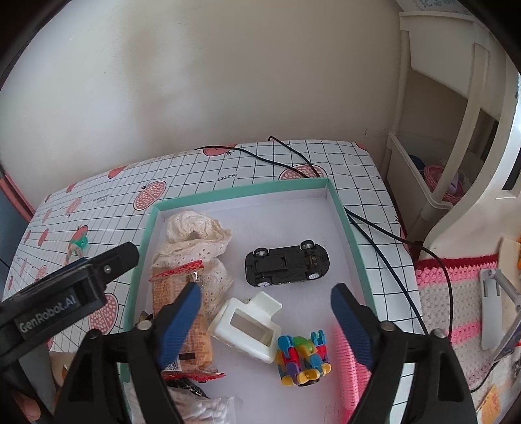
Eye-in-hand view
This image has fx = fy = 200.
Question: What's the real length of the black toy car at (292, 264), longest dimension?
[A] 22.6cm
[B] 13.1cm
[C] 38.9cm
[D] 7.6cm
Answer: D

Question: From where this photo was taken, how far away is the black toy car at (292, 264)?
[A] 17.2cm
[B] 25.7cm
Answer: A

